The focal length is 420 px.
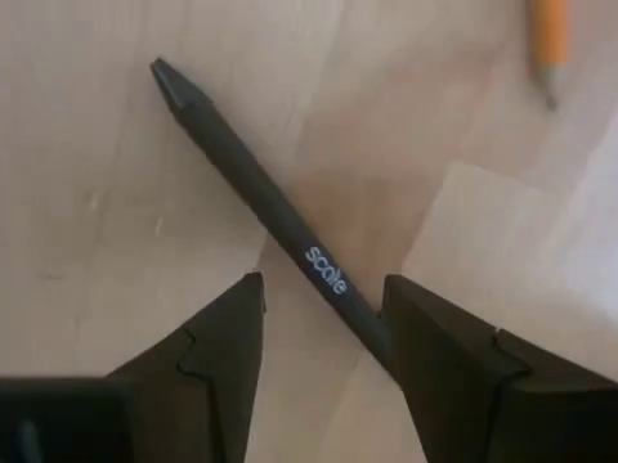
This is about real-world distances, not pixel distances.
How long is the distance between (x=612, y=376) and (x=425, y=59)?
0.549 feet

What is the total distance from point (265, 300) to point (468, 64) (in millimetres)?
94

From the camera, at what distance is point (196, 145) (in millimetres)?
113

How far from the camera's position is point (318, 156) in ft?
0.406

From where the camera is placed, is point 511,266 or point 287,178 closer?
point 287,178

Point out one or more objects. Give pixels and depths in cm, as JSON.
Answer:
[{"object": "black pen", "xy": [272, 220], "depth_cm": 12.3}]

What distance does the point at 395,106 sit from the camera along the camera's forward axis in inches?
4.90

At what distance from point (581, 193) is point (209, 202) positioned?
129mm

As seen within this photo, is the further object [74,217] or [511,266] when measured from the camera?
[511,266]

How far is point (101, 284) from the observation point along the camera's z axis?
0.394 ft

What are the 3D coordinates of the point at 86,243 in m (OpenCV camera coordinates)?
(-0.063, 0.003, 0.115)

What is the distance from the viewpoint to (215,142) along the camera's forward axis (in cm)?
11.0

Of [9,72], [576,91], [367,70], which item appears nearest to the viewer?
[9,72]

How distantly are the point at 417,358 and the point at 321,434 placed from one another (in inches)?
3.78

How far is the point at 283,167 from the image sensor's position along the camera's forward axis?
0.122 metres

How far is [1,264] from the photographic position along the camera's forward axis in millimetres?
110

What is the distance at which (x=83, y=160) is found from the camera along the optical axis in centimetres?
10.7

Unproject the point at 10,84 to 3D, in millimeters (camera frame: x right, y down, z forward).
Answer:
(-73, -36, 97)
